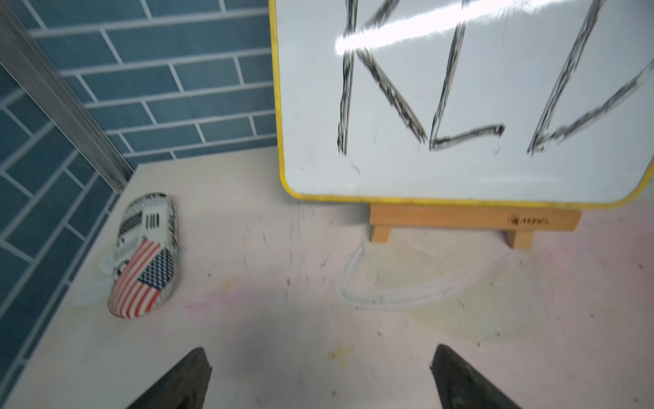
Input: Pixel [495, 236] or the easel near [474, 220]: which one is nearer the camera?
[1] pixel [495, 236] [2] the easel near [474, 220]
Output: 2
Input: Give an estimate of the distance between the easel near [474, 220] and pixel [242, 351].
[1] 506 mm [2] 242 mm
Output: 2
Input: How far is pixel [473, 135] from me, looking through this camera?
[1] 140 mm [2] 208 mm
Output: 2
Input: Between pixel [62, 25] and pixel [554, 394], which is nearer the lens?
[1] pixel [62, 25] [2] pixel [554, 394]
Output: 2
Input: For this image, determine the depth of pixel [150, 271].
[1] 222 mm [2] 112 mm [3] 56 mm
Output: 1
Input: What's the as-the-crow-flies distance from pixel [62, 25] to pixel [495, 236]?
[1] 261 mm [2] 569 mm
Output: 2
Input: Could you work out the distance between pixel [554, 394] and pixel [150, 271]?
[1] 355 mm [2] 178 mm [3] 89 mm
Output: 1
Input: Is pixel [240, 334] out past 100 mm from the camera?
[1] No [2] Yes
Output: 2
